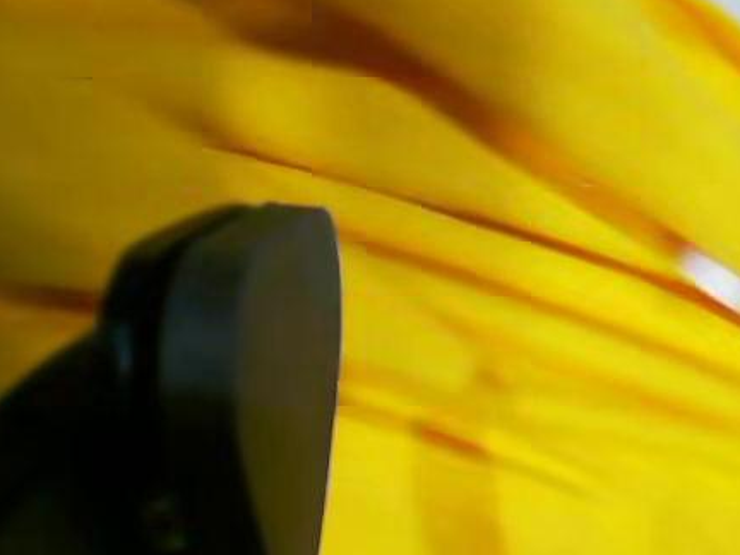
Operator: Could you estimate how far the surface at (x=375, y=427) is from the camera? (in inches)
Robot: Approx. 9.2 in.
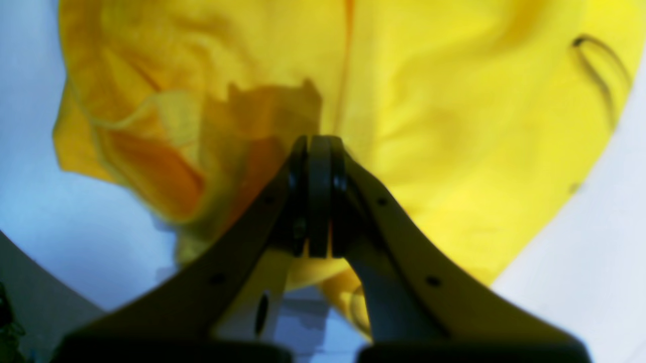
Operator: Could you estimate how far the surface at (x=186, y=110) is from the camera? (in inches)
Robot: Approx. 5.9 in.
